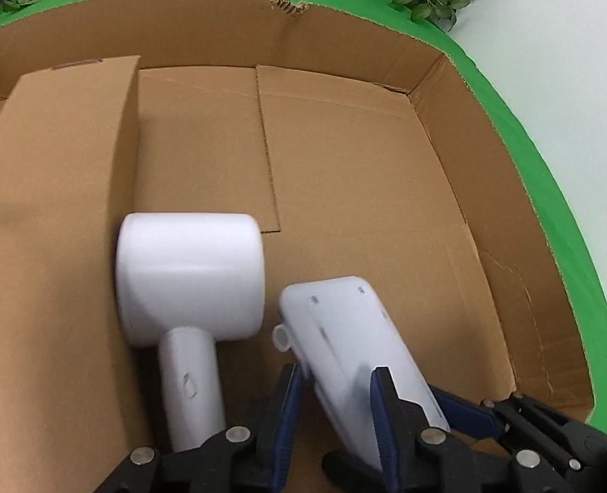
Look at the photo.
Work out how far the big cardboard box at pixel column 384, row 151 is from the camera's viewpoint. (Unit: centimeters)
Roughly 25.3 centimeters from the viewpoint.
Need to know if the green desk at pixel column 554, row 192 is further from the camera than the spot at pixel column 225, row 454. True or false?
True.
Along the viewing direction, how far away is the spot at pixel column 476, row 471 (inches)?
The camera is 2.1 inches from the spot at pixel column 476, row 471.
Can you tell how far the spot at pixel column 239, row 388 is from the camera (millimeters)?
Estimated at 141 millimeters.
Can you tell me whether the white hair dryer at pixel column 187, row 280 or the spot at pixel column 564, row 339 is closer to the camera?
The white hair dryer at pixel column 187, row 280, I think.
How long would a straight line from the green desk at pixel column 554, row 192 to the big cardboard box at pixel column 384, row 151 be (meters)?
I'd say 0.424 meters.
